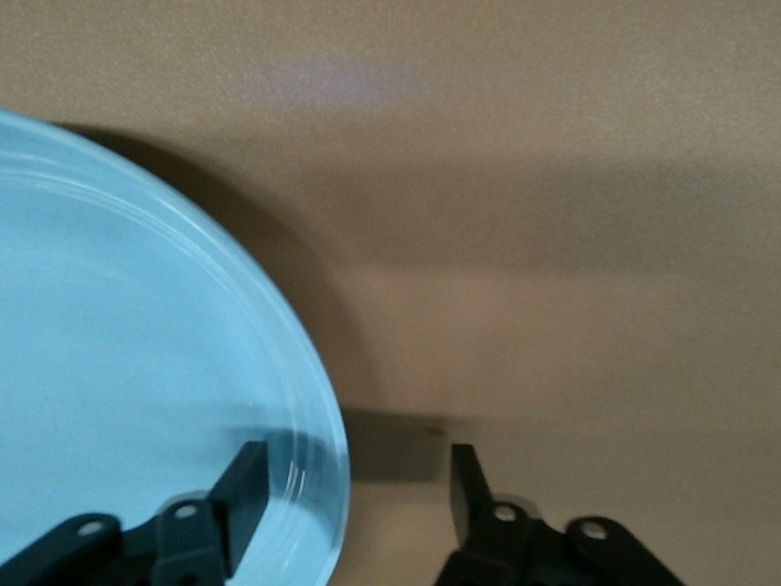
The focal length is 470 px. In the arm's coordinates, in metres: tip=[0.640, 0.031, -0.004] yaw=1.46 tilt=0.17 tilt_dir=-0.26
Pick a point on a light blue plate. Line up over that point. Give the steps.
Light blue plate: pixel (153, 350)
Spot straight below the gripper: (362, 466)
Error right in the image ≈ -0.063 m
Error up in the image ≈ 0.047 m
Image right, in the arm's axes = (cos(yaw), sin(yaw)) = (cos(1.46), sin(1.46)) = (0.111, 0.994)
Image up, in the arm's axes = (-sin(yaw), cos(yaw)) = (-0.994, 0.111)
Move = error right × image right + error up × image up = -0.063 × (0.111, 0.994) + 0.047 × (-0.994, 0.111) = (-0.054, -0.057) m
Goal = tip + move = (0.640, 0.031) + (-0.054, -0.057) = (0.586, -0.026) m
Distance to move = √((-0.054)² + (-0.057)²) = 0.079 m
Lined up before the move (within 0.02 m)? 0.079 ≥ 0.02, so no
